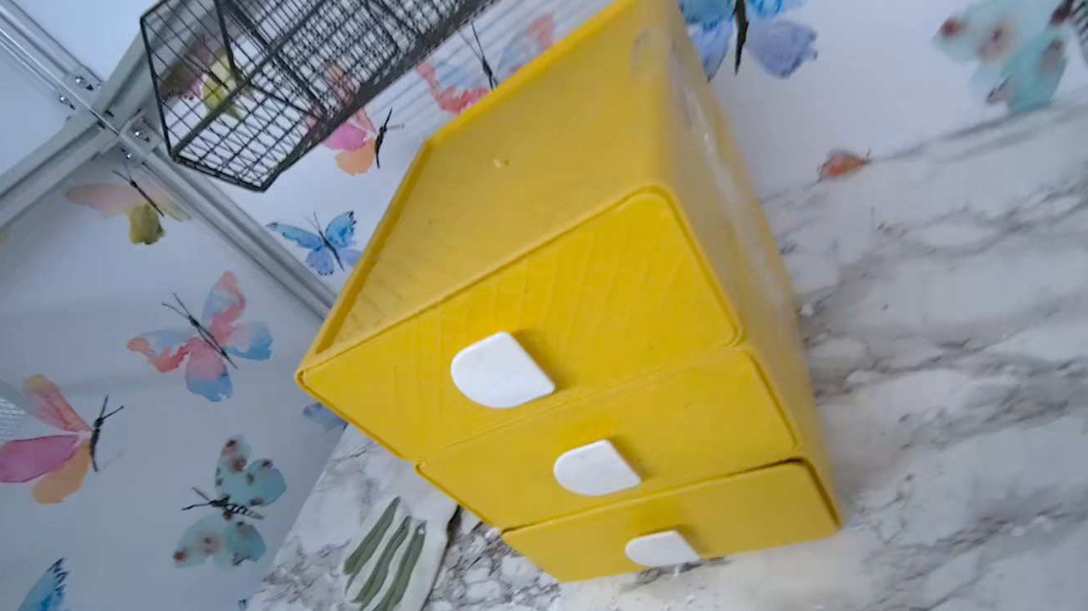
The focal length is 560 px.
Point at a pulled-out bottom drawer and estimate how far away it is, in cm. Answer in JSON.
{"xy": [757, 510], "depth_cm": 28.9}
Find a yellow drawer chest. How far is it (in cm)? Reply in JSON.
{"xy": [558, 348], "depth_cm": 21.7}
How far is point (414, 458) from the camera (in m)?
0.282
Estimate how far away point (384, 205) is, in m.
0.640
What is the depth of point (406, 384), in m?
0.240
